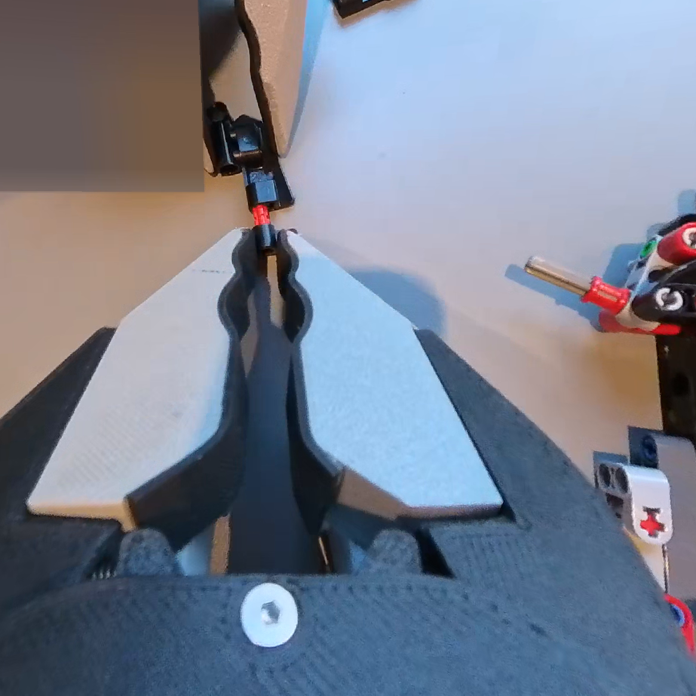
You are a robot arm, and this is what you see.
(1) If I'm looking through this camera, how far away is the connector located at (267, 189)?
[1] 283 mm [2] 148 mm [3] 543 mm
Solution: 2
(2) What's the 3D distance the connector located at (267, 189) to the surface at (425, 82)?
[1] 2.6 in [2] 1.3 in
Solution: 1
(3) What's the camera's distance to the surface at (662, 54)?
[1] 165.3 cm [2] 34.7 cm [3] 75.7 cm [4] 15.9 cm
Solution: 4
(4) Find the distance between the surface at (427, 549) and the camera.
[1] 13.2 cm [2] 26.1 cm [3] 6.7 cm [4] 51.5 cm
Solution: 3
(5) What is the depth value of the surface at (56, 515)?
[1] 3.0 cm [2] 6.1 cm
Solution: 2
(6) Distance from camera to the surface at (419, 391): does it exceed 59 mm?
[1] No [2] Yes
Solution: 2
